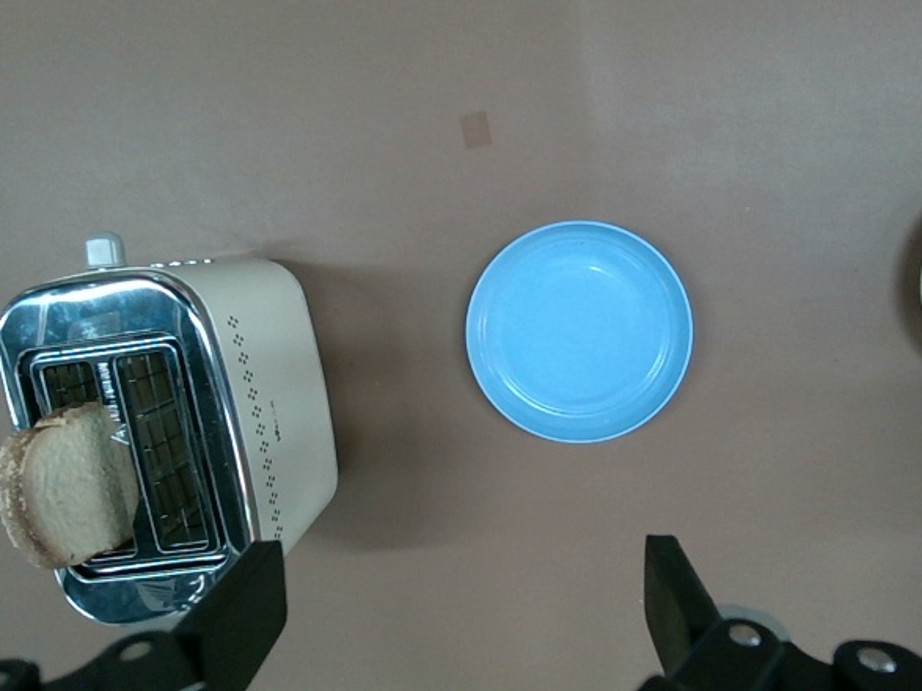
If the image were mirrored left to right before planning, on which side, left or right, would the toaster appear?
right

Are both of these false from the camera's view: 'the toaster is right of the gripper' and 'the gripper is left of the toaster'?
yes

